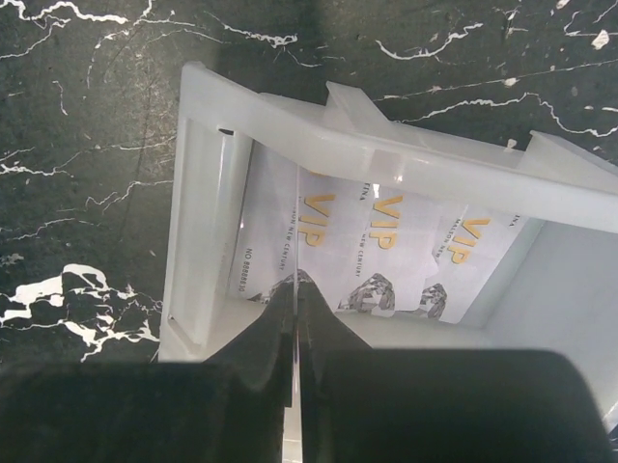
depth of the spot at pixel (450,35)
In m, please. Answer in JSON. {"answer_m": 0.160}
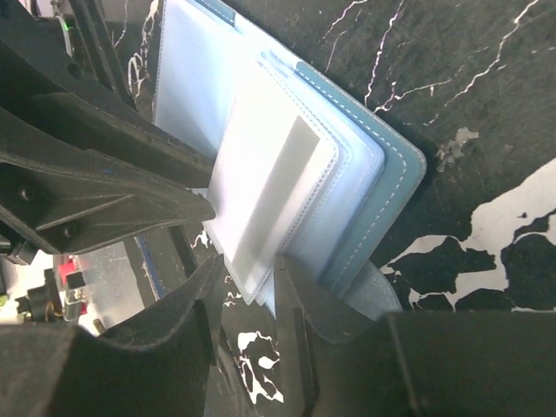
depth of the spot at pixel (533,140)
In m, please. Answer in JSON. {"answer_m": 0.084}
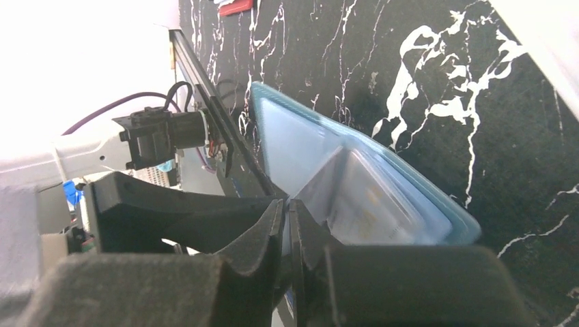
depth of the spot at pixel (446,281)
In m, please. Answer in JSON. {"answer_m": 0.032}
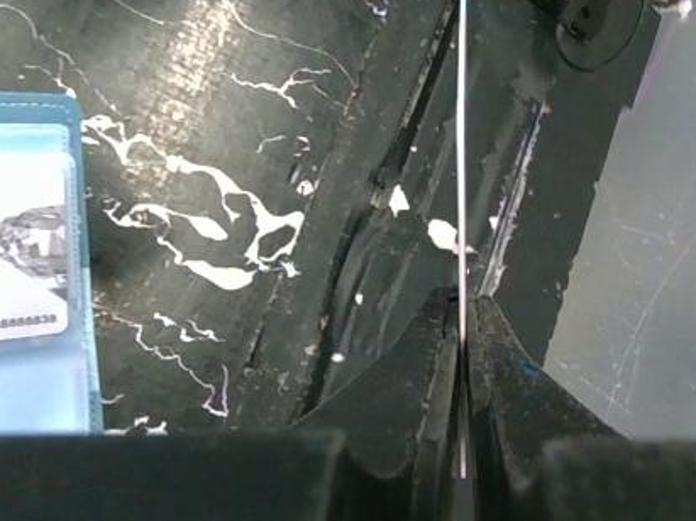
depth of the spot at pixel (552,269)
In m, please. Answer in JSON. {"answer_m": 0.376}
